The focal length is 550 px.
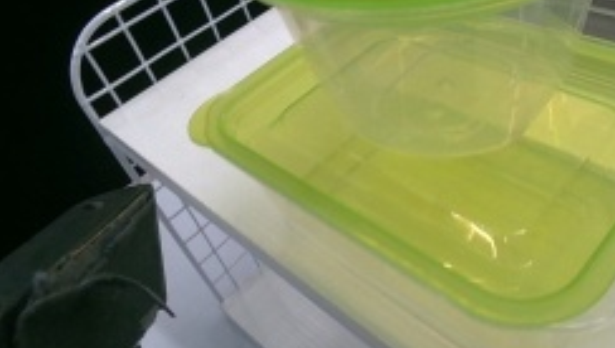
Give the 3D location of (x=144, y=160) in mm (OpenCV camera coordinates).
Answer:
(-81, -7, 288)

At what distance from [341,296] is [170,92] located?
0.613 feet

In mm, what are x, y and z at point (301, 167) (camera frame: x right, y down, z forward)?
(-1, -2, 184)

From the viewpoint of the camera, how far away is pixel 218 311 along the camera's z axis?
45.7cm

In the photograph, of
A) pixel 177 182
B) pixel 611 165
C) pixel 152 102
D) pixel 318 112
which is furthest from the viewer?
pixel 152 102

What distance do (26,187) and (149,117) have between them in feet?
3.344

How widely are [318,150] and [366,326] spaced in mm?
62

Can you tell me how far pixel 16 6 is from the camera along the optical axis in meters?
1.097

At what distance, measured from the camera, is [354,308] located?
188mm

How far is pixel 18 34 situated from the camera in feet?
3.671

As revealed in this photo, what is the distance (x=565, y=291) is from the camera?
0.118 m

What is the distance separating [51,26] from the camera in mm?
1155

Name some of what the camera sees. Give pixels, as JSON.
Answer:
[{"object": "rectangular container", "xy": [465, 208]}]

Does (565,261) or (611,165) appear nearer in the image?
(565,261)

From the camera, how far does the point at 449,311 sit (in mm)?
176

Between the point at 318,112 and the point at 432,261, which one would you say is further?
the point at 318,112

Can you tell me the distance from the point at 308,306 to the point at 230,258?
0.106 metres

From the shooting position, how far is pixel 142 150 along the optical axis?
29.4 centimetres
